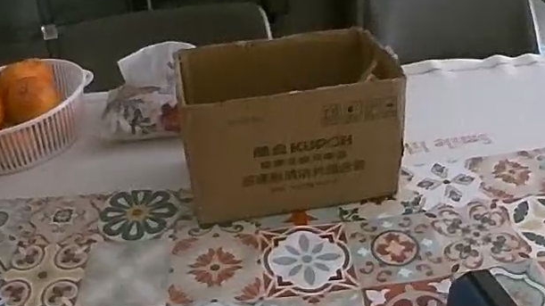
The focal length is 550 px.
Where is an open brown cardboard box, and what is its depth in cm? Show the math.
Position in the image: (292, 128)
Opposite edges: (181, 138), (405, 109)
Apparent span = √((405 − 181)² + (138 − 109)²) = 226 px
Real span ≈ 23.2 cm
Depth = focal length × real span / apparent span = 550 × 23.2 / 226 = 56.5 cm
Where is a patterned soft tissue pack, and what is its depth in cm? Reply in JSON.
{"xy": [143, 111], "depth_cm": 75.8}
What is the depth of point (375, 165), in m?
0.579
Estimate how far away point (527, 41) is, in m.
0.946
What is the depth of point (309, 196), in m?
0.592
